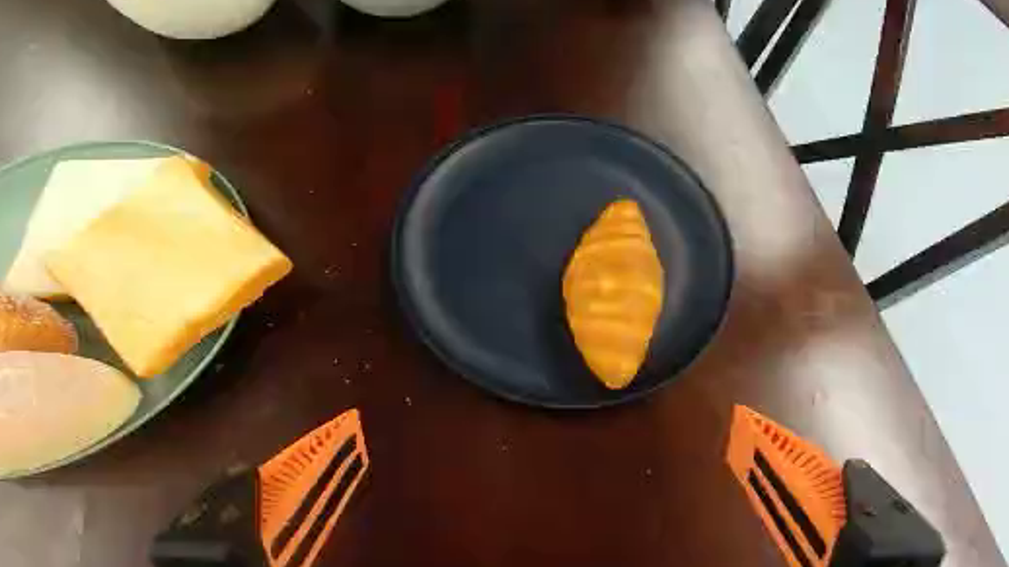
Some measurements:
Input: Choose which is longer in real life, the golden-brown croissant or the dark round plate @ (468, 264).
Output: The dark round plate
Input: With the green plate @ (96, 340) as the reference, is the golden-brown croissant to its left or right in the image?
Output: Right
Input: In the photo, is the dark round plate @ (468, 264) further right or further left than the green plate @ (96, 340)?
Output: Right
